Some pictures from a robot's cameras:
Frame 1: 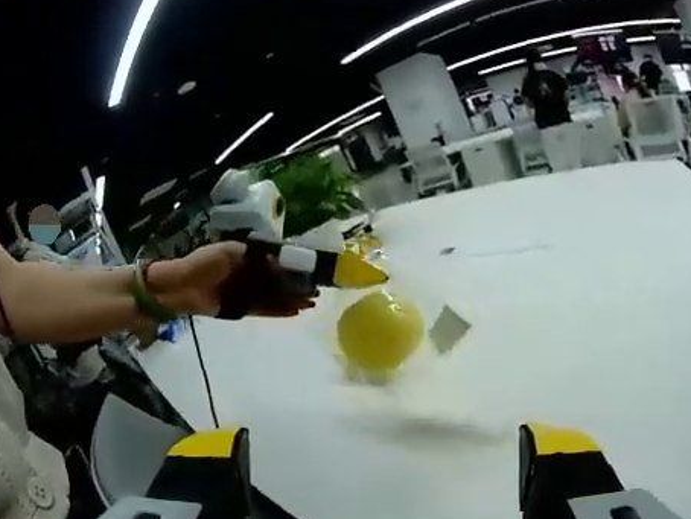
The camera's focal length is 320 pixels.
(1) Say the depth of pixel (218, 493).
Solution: 2.5 in
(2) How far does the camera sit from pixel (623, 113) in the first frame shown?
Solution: 68.1 in
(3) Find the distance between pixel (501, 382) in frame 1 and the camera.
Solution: 11.9 in
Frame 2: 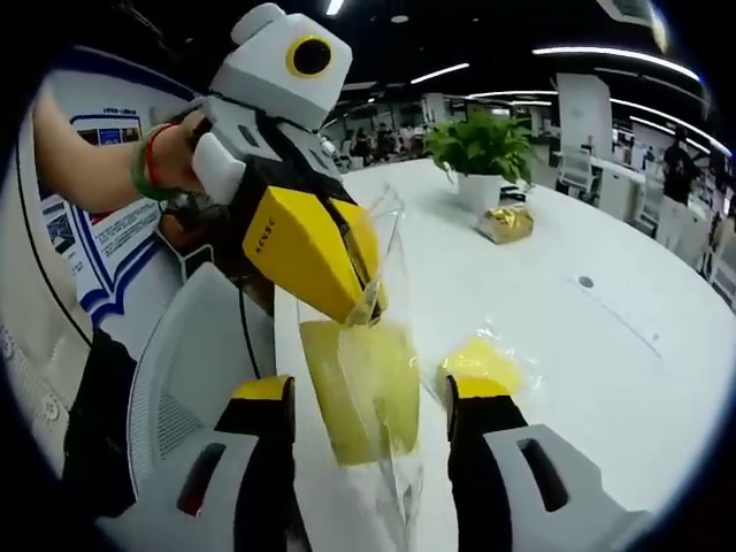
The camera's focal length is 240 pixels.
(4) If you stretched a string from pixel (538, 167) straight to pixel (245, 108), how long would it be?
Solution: 195.2 in
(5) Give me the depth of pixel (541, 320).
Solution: 12.6 in
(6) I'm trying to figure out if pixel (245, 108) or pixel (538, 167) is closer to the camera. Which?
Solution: Pixel (245, 108)
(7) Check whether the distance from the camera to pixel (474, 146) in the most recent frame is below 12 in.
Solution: No
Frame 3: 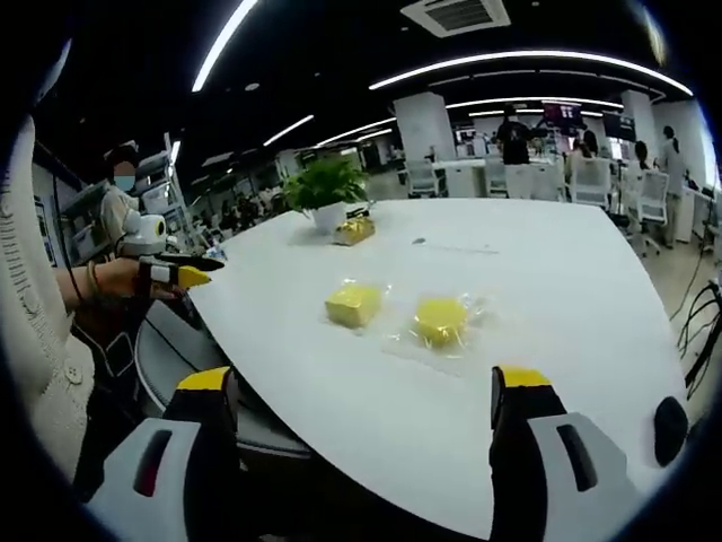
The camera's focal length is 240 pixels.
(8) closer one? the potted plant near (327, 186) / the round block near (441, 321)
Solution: The round block
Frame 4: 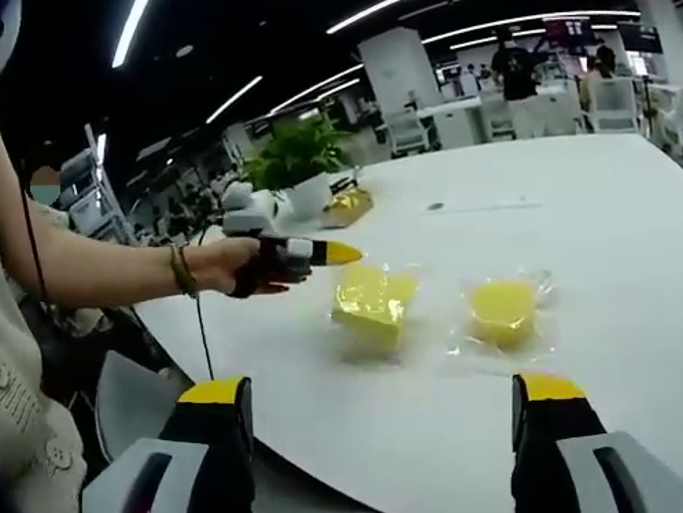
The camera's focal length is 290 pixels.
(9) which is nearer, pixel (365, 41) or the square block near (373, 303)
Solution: The square block near (373, 303)
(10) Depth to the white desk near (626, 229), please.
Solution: 11.7 in
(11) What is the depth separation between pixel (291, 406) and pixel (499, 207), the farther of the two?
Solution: 8.0 in
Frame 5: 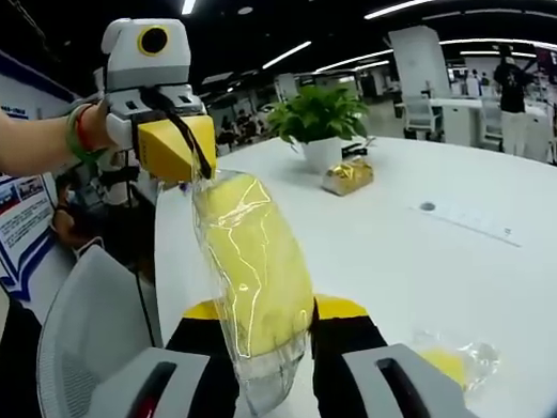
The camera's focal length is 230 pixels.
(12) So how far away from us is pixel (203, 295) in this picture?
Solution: 15.2 in
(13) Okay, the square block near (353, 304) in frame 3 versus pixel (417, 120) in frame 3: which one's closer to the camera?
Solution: The square block near (353, 304) in frame 3
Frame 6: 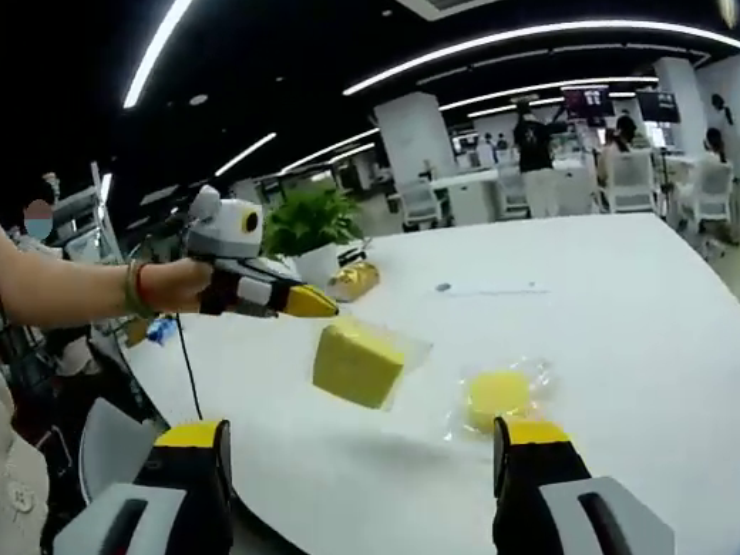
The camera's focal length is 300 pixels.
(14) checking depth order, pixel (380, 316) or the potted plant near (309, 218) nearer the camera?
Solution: Pixel (380, 316)
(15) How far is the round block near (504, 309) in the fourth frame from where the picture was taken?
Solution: 10.7 in
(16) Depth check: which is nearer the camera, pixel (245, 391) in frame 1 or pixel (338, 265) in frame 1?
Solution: Pixel (338, 265) in frame 1
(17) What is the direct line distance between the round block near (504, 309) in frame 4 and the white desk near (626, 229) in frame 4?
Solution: 11.8 in
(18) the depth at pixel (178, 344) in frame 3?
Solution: 13.9 in
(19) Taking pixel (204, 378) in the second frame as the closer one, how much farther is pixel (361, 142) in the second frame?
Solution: 186.8 in
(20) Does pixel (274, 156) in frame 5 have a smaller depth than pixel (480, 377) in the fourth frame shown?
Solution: No
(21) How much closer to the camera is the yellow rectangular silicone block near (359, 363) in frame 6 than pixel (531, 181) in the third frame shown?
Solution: 75.9 in
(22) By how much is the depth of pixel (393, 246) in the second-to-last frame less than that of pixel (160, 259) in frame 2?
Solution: 39.7 in
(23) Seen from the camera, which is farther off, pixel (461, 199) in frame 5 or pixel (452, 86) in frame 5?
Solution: Pixel (452, 86) in frame 5
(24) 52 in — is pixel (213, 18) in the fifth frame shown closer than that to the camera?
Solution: No
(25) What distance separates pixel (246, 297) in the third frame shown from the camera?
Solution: 25.5 in
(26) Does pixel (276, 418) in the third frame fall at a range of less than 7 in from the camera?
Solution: No
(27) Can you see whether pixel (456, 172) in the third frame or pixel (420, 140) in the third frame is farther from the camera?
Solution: Pixel (420, 140) in the third frame
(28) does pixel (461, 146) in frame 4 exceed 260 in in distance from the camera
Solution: No
